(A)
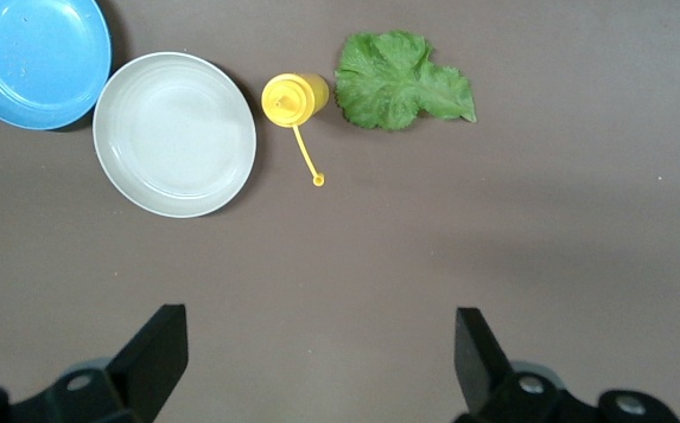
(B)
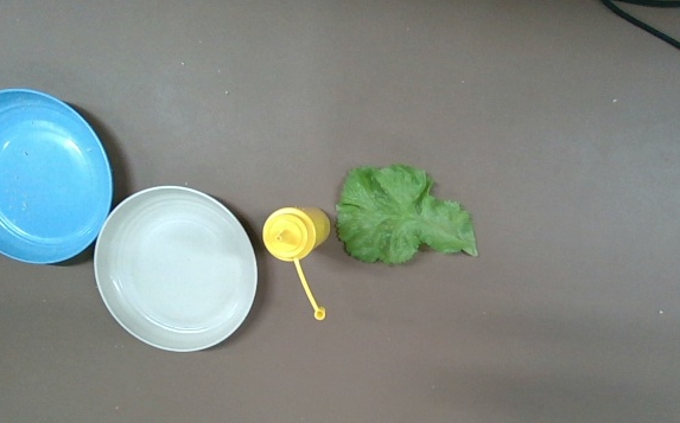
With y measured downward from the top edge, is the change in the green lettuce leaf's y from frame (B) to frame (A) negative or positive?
Negative.
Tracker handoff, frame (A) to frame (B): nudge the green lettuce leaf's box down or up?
Down.
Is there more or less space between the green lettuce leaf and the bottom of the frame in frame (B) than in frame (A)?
Less.
